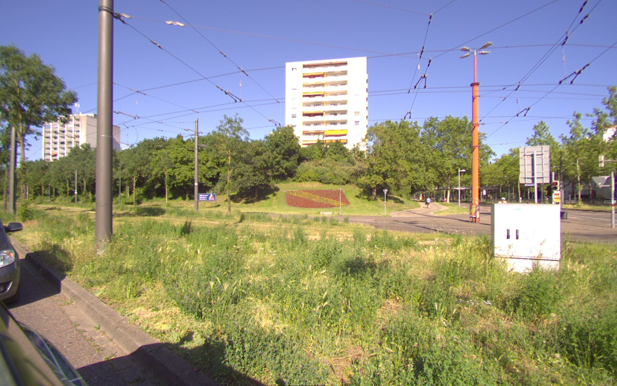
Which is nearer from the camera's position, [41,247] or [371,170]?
[41,247]

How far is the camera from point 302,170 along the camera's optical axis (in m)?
55.0

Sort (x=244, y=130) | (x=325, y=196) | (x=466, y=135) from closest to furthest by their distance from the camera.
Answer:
(x=244, y=130), (x=325, y=196), (x=466, y=135)

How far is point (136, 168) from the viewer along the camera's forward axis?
3687 cm

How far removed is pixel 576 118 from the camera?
44.5 m

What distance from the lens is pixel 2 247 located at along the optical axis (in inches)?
175

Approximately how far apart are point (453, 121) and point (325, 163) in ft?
109

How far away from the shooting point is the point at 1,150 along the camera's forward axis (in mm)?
23726

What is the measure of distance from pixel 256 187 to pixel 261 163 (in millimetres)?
4880

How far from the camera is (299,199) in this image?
4688cm

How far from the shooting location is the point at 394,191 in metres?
49.8

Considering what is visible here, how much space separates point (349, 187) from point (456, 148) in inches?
1178

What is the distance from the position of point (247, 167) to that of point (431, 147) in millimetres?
46018

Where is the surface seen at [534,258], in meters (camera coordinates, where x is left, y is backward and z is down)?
(-4.59, -6.38, 1.28)

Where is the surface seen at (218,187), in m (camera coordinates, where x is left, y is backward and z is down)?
(14.59, -54.95, -0.82)

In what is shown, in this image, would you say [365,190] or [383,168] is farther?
[365,190]

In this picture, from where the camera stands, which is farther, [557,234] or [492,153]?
[492,153]

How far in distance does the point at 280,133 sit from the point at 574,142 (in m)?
41.7

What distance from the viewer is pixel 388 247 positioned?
8830 mm

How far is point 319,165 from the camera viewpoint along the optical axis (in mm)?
56709

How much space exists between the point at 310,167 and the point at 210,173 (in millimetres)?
17115

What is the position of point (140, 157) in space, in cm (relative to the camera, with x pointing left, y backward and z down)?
(1903, -3745, -394)

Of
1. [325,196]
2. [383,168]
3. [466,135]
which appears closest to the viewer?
[383,168]
